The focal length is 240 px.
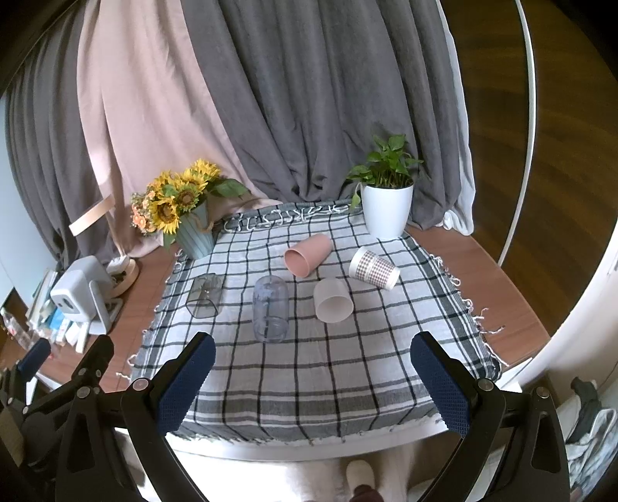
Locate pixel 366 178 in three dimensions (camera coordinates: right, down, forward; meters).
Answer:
(0.127, -0.208, 0.530)

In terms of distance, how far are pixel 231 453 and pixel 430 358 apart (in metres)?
0.67

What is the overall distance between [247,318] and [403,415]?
34.7 cm

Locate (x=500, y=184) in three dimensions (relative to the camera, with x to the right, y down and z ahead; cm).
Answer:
(46.1, -20.0, 42.6)

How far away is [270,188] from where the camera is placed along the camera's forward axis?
0.77 m

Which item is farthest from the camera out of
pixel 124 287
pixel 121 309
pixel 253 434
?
pixel 124 287

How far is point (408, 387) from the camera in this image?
0.31 metres

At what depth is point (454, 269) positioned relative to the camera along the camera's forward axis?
0.50m

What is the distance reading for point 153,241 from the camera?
2.502 ft

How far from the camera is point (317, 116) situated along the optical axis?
529 mm

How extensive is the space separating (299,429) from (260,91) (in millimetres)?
746

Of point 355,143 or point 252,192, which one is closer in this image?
point 355,143

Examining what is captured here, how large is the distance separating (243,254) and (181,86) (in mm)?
540

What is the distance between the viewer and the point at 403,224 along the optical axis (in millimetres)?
601

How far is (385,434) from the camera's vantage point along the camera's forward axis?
1.259 feet

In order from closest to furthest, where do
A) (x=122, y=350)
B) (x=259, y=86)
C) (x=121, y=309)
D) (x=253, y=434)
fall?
(x=253, y=434) < (x=122, y=350) < (x=259, y=86) < (x=121, y=309)

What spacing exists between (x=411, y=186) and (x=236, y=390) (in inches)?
22.67

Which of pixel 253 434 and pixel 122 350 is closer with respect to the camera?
pixel 253 434

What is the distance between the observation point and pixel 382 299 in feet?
1.52

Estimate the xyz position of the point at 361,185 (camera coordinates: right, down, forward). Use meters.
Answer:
(0.121, -0.201, 0.564)

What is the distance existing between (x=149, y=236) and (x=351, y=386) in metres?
0.87

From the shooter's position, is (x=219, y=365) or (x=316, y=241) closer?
(x=219, y=365)

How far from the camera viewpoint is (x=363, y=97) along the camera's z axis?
1.683 ft
